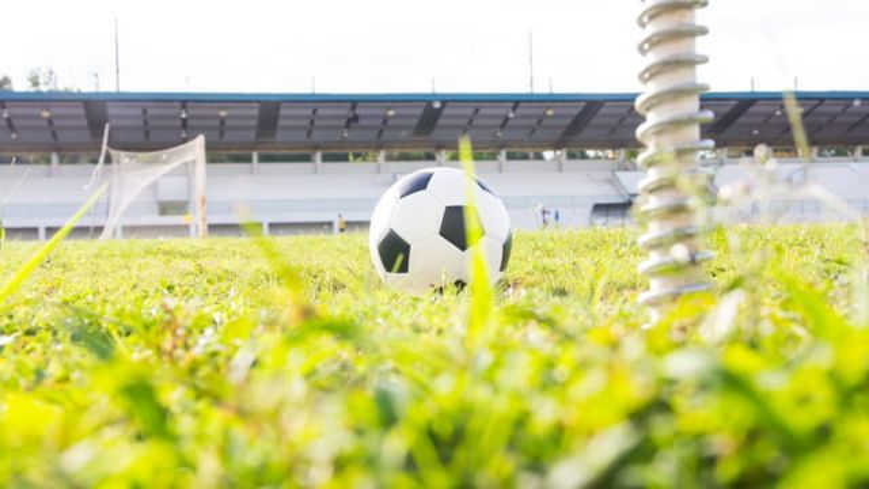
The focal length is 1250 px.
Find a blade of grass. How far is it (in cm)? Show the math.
Pixel: (475, 250)
Opposite edges: (465, 136), (484, 332)
Apparent size = sqrt((484 - 465)^2 + (332 - 136)^2) = 197 px
Real size: about 15.4 cm
Depth = focal length * real size / apparent size = 1250 * 15.4 / 197 = 97.7 cm
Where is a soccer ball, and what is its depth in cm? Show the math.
Pixel: (436, 231)
Opposite edges: (368, 245), (508, 216)
Apparent size = sqrt((508 - 368)^2 + (245 - 216)^2) = 143 px
Real size: about 21.9 cm
Depth = focal length * real size / apparent size = 1250 * 21.9 / 143 = 191.4 cm
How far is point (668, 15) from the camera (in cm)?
110.7
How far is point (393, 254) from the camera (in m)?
1.918
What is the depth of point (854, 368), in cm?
89.1
